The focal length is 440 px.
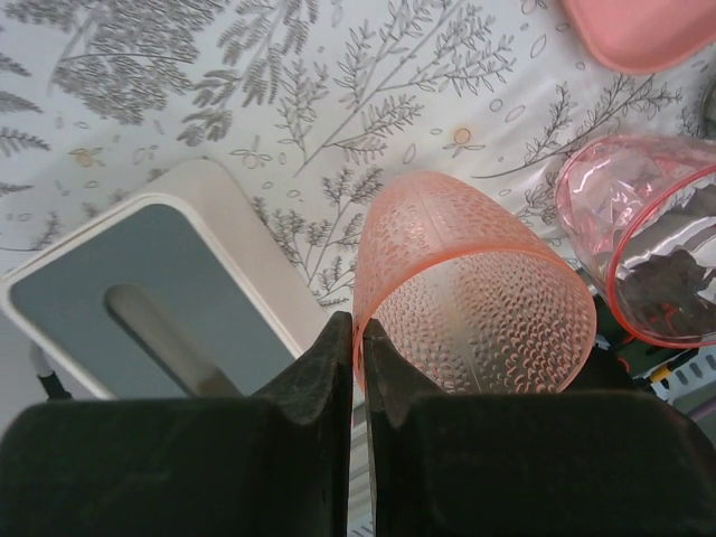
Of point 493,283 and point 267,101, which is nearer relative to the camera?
point 493,283

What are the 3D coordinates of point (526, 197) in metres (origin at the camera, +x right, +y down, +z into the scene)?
(0.099, -0.041, 0.250)

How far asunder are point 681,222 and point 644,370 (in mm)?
105

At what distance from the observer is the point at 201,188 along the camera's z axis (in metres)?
0.214

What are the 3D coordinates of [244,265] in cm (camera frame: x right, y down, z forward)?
(-5.4, -0.2, 21.8)

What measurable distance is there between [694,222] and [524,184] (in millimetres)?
106

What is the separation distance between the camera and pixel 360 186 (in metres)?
0.249

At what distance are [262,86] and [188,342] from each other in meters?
0.140

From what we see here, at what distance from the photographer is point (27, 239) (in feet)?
0.888

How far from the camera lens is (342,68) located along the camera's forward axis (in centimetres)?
21.9

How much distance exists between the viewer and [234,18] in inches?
8.25

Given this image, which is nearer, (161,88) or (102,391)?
(161,88)

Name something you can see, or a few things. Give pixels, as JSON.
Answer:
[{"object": "pink glass", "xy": [470, 303]}]

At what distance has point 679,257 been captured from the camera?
25.7 centimetres

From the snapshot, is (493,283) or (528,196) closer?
(493,283)

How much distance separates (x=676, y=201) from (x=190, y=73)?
0.276 metres

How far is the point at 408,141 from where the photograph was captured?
0.237 meters

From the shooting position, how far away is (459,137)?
235 mm
